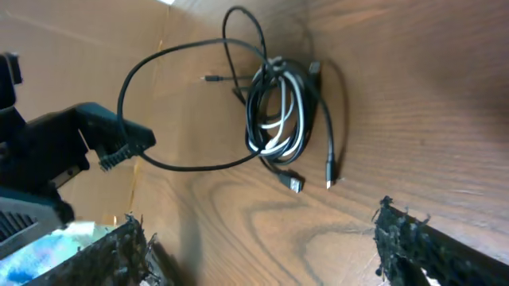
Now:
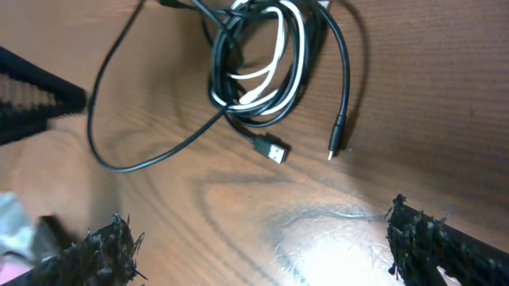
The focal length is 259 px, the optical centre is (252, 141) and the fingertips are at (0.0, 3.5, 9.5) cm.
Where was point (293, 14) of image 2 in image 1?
[292, 80]
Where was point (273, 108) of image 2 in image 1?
[289, 149]
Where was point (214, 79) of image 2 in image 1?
[249, 131]
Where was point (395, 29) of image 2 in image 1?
[364, 81]
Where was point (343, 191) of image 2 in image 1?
[342, 211]
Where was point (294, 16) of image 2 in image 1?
[293, 81]
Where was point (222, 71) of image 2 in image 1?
[253, 123]
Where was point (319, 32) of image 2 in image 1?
[315, 89]
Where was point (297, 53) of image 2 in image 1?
[298, 108]
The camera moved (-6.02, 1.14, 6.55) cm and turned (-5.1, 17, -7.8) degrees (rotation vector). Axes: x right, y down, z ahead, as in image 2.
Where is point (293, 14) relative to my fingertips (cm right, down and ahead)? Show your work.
Same point in image 1: (292, 80)
Lens distortion: small
Corrected for the turn = (292, 80) rotated by (5.1, -17, 7.8) degrees = (225, 56)
Parallax in x = 225 - 293 = -68 px
Pixels from centre = 225 - 252 = -27 px
Depth = (focal length × move right - pixels from centre × move ahead) / parallax = (259 × (-6.02) - (-27) × 6.55) / (-68) = (-1559.18 - (-176.85)) / (-68) = -1382.33 / (-68) = 20.3 cm
Right of the camera ≈ 3.3 cm
Down from the camera ≈ -10.1 cm
From the fingertips = (right, down, depth) - fingertips = (3.3, -10.1, 20.3) - (0.0, 3.5, 9.5) = (3.3, -13.6, 10.8) cm
Is that point where the fingertips would close? no
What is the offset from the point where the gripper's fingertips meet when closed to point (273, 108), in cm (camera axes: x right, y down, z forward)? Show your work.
Same point in image 1: (289, 149)
Lens distortion: small
Corrected for the turn = (289, 149) rotated by (5.1, -17, 7.8) degrees = (212, 126)
Parallax in x = 212 - 273 = -61 px
Pixels from centre = 212 - 252 = -40 px
Depth = (focal length × move right - pixels from centre × move ahead) / parallax = (259 × (-6.02) - (-40) × 6.55) / (-61) = (-1559.18 - (-262)) / (-61) = -1297.18 / (-61) = 21.3 cm
Right of the camera = (x - centre x) × depth / focal length = (273 - 252) × 21.3 / 259 = 1.7 cm
Down from the camera = (y - centre y) × depth / focal length = (108 - 141) × 21.3 / 259 = -2.7 cm
From the fingertips = (right, down, depth) - fingertips = (1.7, -2.7, 21.3) - (0.0, 3.5, 9.5) = (1.7, -6.2, 11.8) cm
Is that point where the fingertips would close? no
